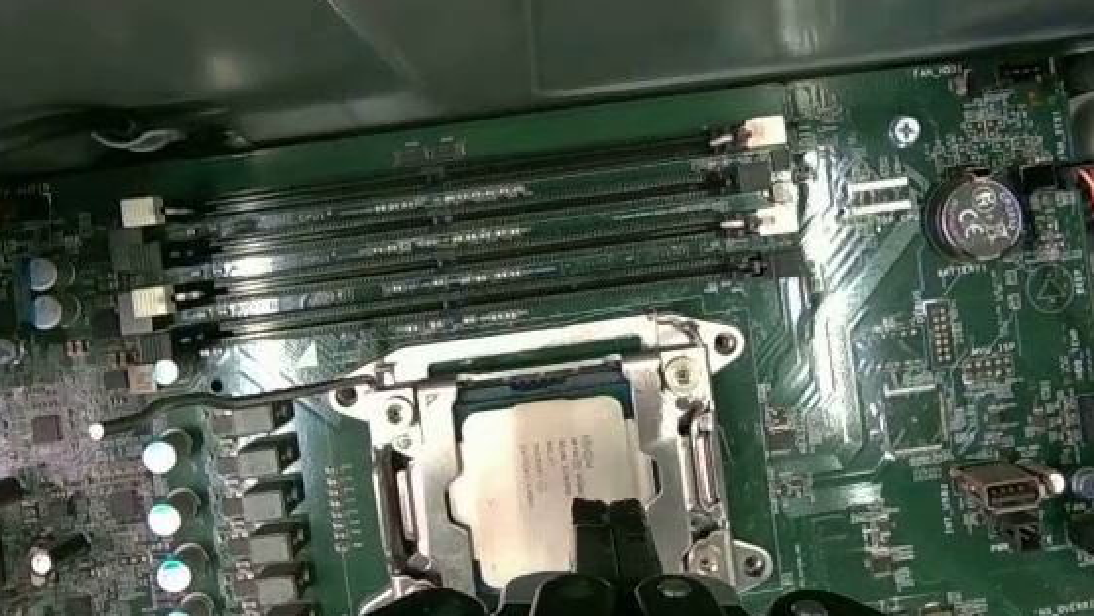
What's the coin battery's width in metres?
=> 0.024m.
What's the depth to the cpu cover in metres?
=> 0.187m.
